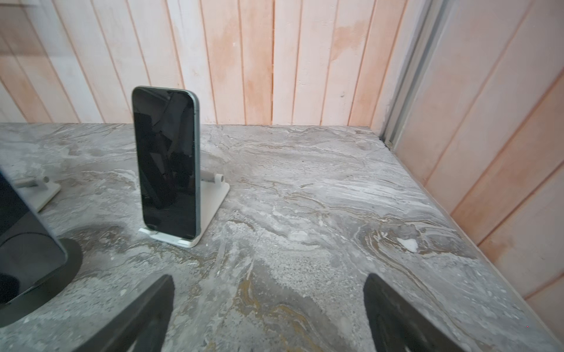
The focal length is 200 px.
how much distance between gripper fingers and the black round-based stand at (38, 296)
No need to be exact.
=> 25 cm.
